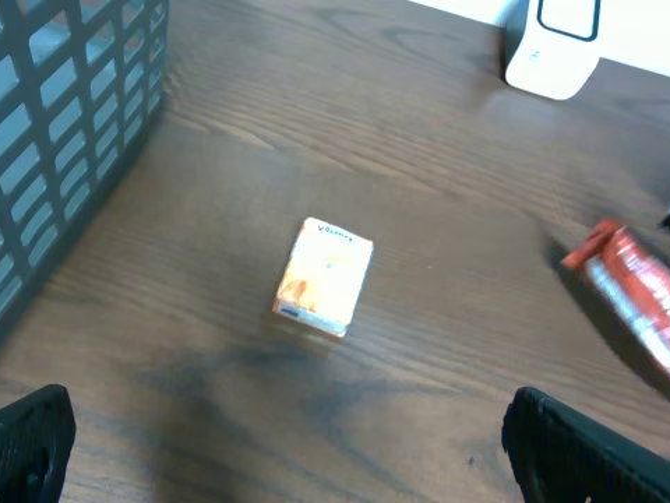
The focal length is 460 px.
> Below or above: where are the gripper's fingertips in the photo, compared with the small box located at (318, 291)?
below
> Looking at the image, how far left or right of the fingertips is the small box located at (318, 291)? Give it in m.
right: 0.021 meters
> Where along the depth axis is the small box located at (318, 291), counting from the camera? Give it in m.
0.304 meters
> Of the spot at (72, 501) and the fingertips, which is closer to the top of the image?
the fingertips
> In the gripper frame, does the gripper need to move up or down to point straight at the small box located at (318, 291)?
down
